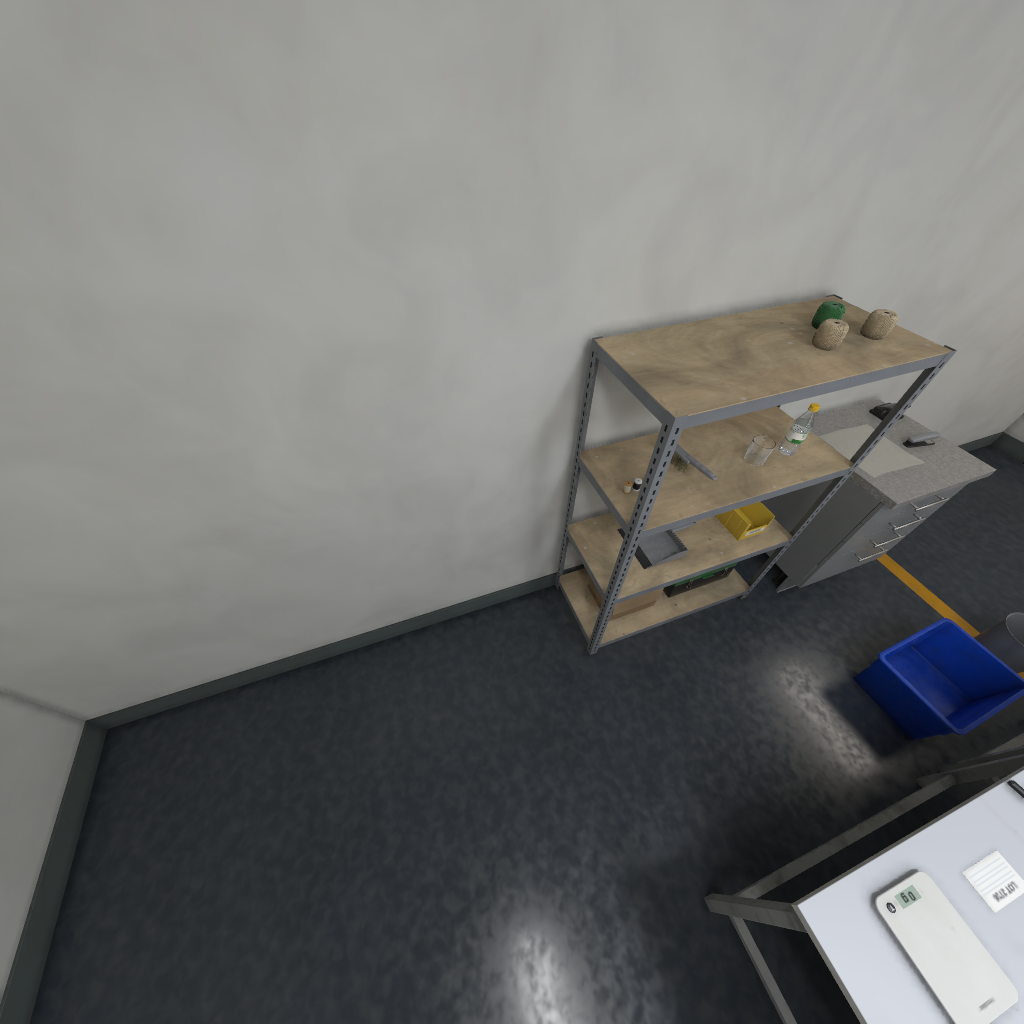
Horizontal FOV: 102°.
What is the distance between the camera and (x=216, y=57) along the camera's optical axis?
0.676m

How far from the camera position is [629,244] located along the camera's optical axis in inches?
44.65

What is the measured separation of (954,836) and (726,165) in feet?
6.052

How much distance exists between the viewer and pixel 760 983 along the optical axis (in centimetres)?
139.4

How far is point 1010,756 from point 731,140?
2.343m

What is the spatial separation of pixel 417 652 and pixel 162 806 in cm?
117.8

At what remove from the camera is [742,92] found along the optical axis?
3.174 ft

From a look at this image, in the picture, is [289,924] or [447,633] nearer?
[289,924]

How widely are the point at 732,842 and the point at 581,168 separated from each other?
235.8cm

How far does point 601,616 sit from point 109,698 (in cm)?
218.3

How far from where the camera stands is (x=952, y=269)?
1.658 metres

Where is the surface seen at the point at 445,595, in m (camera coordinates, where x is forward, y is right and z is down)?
(2.113, -0.344, 0.432)

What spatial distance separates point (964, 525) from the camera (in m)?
2.715

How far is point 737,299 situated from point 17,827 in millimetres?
3152

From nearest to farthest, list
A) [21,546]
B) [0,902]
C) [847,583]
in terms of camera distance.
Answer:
[21,546], [0,902], [847,583]

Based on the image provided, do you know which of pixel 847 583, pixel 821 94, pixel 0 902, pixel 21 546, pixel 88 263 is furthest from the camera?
pixel 847 583

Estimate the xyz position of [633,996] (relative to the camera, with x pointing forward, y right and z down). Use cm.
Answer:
(137.6, 40.9, 163.3)

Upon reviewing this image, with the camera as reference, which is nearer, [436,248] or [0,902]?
[436,248]

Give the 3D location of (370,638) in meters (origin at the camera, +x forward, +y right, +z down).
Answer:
(2.141, -0.742, 0.663)

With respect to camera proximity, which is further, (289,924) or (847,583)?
(847,583)

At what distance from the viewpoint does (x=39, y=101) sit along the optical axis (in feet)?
2.129

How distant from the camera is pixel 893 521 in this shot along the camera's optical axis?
193.4 centimetres

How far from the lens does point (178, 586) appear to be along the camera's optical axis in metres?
1.459
